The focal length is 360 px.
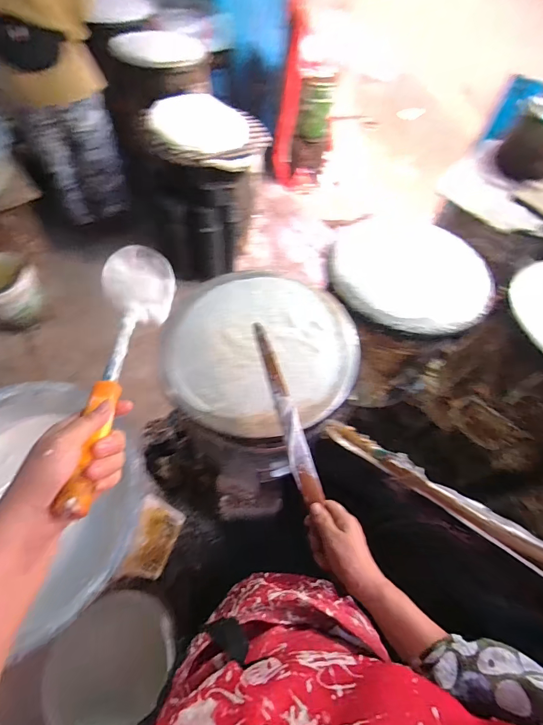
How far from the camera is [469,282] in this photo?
0.900 m

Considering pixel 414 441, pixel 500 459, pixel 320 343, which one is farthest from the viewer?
pixel 414 441

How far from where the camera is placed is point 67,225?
1.780m

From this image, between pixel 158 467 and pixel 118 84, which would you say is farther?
pixel 118 84

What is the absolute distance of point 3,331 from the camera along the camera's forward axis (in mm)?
1659

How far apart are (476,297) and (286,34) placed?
1861mm

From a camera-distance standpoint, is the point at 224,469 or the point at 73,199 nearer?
the point at 224,469

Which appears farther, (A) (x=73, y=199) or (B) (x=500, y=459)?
(A) (x=73, y=199)

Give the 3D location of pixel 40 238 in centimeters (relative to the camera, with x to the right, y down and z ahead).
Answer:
(-113.6, -60.8, 172.6)

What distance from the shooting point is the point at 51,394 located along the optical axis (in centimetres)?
81.1

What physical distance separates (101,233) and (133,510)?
1691 millimetres

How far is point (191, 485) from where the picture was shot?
133.9cm

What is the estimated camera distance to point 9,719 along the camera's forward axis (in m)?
0.693

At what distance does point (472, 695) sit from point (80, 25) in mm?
2063

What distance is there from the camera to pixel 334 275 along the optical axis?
2.712 feet

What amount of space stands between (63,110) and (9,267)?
70.6cm

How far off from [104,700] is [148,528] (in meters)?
0.372

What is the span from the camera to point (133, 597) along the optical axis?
902 millimetres

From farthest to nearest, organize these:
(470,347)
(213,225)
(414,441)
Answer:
(213,225) > (414,441) > (470,347)

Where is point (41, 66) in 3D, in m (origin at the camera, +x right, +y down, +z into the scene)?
(-0.878, -1.132, 1.339)

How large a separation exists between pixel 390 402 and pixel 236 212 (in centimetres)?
111.4

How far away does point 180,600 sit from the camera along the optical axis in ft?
3.904

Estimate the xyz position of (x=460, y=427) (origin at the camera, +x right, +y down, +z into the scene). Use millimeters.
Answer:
(579, 199, 1108)
